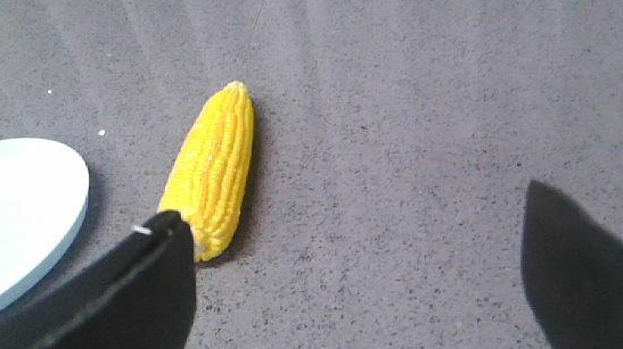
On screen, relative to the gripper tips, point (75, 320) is lower.
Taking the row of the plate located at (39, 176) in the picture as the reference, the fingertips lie below it.
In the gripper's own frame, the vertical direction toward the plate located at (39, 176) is down.
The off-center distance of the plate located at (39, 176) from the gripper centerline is 24.9 centimeters left.
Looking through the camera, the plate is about 44.3 centimeters away.
